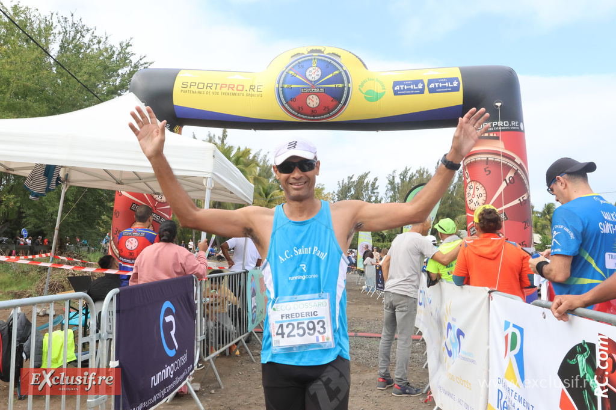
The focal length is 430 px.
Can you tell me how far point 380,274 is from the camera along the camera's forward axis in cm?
1352

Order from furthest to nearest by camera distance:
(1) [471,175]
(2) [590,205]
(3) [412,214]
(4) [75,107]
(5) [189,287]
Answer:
(4) [75,107], (1) [471,175], (5) [189,287], (2) [590,205], (3) [412,214]

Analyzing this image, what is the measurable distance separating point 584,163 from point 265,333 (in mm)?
2334

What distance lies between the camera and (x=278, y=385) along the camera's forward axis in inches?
75.1

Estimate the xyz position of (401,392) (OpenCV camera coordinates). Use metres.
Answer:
(1.03, 2.06, 4.68)

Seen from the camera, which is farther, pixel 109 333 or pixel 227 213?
pixel 109 333

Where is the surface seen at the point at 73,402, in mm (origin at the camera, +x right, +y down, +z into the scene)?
(-1779, 1497, 3227)

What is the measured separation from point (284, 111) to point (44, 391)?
7865 millimetres

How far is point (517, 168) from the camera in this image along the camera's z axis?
871cm

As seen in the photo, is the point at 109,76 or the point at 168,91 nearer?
the point at 168,91

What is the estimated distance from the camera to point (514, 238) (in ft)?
27.9

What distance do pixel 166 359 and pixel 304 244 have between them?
7.35ft

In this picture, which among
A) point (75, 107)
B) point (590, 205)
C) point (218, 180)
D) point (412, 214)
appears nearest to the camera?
point (412, 214)

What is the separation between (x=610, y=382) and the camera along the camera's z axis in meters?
1.95

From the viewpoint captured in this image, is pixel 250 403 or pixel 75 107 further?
pixel 75 107

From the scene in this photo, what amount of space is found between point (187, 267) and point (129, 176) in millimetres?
3478

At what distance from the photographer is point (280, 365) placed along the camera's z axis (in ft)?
6.28

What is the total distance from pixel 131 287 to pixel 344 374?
177 centimetres

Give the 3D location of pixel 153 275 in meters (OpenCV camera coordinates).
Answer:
(-1.63, 0.74, 4.49)

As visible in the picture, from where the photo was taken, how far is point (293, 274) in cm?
195

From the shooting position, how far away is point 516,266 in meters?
3.80

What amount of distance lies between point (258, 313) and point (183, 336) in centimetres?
303

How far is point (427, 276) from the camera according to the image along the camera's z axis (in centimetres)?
475
